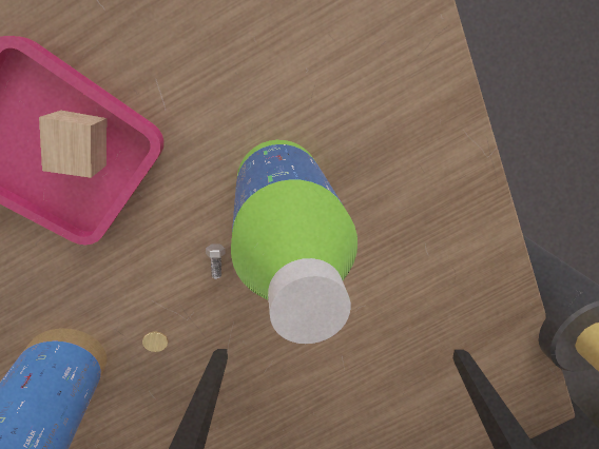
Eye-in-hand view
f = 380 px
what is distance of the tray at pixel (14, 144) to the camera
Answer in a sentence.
The tray at pixel (14, 144) appears at a camera distance of 0.251 meters.
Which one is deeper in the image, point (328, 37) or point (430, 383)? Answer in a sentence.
Between point (430, 383) and point (328, 37), the greater distance from the camera belongs to point (430, 383).
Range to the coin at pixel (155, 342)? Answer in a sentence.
In camera coordinates, the coin at pixel (155, 342) has a depth of 0.326 meters.
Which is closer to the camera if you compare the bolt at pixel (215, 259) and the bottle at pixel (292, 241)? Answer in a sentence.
Between the bolt at pixel (215, 259) and the bottle at pixel (292, 241), the lens is nearest to the bottle.
